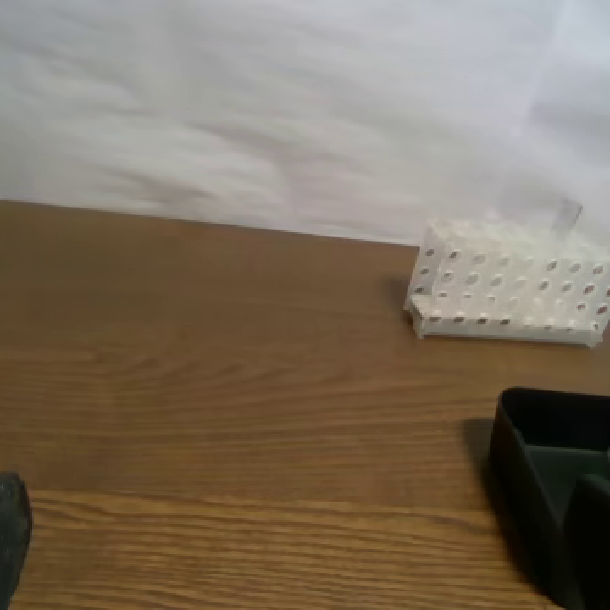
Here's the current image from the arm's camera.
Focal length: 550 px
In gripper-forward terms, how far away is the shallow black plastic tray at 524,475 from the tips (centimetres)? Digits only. 17.1
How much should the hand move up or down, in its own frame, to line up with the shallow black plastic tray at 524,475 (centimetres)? 14.9 down
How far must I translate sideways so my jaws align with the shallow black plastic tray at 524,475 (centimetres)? 12.0 right
